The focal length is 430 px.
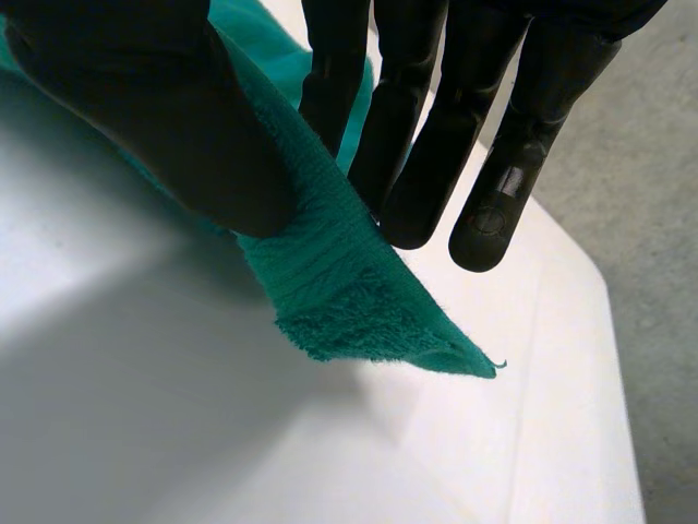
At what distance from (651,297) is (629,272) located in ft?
0.168

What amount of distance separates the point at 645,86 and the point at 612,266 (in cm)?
25.5

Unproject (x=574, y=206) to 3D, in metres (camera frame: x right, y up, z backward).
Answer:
(0.341, 0.077, -0.636)

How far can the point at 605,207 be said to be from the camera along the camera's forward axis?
0.618 metres

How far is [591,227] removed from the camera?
0.637m

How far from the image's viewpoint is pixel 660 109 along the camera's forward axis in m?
0.545

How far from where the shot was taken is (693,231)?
584mm

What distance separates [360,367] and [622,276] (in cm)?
59.2

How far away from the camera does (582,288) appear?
55.8 centimetres

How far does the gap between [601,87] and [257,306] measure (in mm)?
581

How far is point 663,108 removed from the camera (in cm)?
54.3

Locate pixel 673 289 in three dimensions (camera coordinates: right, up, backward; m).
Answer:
(0.482, -0.046, -0.625)

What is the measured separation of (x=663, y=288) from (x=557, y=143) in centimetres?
26.8

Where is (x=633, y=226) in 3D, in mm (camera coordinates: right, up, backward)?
(414, 46, -613)

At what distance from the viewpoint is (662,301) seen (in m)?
0.638

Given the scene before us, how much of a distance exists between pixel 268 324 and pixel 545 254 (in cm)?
44.4

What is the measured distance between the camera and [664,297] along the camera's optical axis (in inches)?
24.99

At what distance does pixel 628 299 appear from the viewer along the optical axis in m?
0.656
